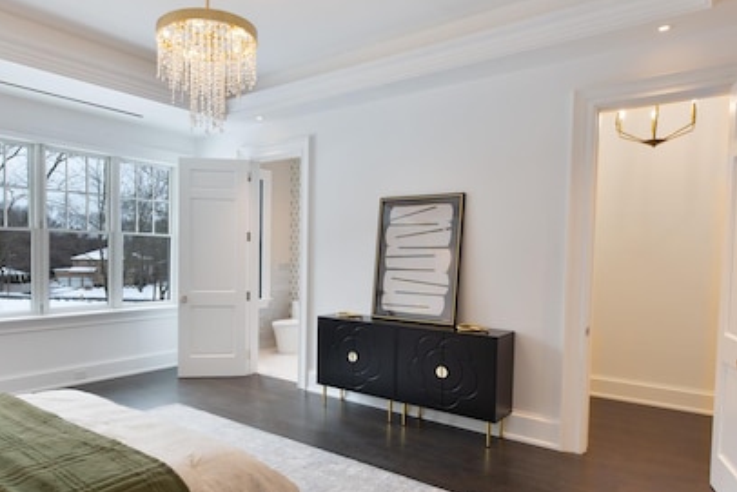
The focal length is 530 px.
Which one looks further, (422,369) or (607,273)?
(607,273)

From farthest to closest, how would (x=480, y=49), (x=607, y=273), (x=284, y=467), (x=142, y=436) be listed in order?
(x=607, y=273), (x=480, y=49), (x=284, y=467), (x=142, y=436)

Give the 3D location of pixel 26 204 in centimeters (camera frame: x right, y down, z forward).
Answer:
(-320, -40, 456)

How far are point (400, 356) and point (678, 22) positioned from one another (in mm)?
2718

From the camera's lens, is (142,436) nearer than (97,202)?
Yes

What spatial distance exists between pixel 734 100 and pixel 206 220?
14.1 ft

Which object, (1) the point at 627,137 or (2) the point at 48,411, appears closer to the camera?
(2) the point at 48,411

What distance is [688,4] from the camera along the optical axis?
3.25m

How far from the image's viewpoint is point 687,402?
5032 millimetres

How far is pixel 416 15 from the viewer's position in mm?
3814

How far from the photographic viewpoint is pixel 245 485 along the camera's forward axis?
1.83 meters

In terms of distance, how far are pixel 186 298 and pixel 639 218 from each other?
4459 millimetres

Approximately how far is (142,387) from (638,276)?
4.79 meters

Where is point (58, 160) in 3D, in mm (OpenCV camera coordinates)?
(-3024, -839, 4836)

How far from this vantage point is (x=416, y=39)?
411 cm

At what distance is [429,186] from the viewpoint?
4514 millimetres

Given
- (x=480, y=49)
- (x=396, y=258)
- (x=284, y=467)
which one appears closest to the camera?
(x=284, y=467)

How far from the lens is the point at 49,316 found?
15.0 ft

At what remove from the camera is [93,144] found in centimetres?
504

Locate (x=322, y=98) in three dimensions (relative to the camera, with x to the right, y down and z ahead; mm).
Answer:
(-426, -1250, 4623)

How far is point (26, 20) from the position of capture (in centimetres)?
356

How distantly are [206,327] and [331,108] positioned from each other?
257 centimetres

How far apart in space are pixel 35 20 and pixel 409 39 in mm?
2714
